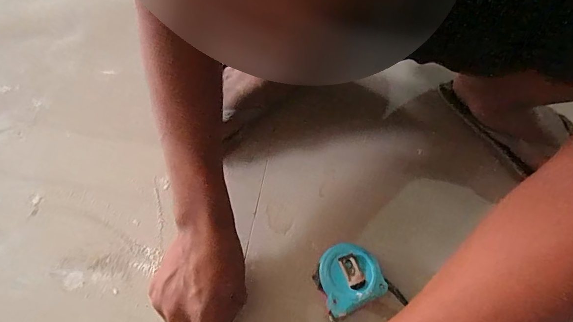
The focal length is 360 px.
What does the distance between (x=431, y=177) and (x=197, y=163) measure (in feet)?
1.000

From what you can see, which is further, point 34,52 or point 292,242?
point 34,52

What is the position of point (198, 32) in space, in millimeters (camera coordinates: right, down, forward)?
(-90, -132, 367)

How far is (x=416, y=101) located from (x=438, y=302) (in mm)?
359

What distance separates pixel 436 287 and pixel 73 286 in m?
0.355

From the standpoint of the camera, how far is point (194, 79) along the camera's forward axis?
0.363m

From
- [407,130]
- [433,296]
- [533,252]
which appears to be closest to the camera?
[533,252]

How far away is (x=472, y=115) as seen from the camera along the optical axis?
1.715 ft

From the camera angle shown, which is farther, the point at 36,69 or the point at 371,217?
the point at 36,69

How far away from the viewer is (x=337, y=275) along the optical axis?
36.7cm

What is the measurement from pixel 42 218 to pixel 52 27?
36.8 centimetres

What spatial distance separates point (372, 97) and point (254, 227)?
0.272 metres

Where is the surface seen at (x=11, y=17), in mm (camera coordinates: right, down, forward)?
(-479, -252, 626)

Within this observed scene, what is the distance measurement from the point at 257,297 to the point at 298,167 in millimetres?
171

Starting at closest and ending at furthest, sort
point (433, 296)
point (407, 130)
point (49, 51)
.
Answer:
point (433, 296), point (407, 130), point (49, 51)

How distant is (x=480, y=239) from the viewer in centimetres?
24.1

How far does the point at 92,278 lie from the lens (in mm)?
386

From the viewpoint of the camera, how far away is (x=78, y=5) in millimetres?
638

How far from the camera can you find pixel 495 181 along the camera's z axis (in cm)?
46.3

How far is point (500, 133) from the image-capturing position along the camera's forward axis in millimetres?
497

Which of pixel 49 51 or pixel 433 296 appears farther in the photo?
pixel 49 51

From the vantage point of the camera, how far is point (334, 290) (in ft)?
1.185

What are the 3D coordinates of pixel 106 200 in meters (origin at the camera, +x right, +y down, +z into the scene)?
(-0.217, 0.048, 0.436)
